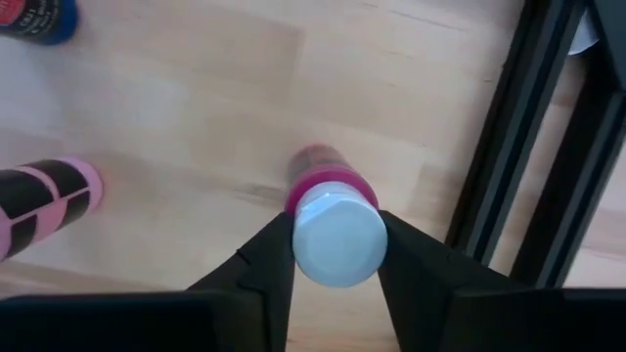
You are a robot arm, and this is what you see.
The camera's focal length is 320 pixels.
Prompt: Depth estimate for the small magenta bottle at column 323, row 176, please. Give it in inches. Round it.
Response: 5 in

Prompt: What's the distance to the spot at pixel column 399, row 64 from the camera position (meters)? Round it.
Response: 0.18 m

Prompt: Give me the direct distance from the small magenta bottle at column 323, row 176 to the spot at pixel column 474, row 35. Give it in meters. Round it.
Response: 0.13 m

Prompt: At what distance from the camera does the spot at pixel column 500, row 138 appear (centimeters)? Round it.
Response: 18 cm

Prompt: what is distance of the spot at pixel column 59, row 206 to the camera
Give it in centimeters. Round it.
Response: 14 cm

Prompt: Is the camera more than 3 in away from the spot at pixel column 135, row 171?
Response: yes

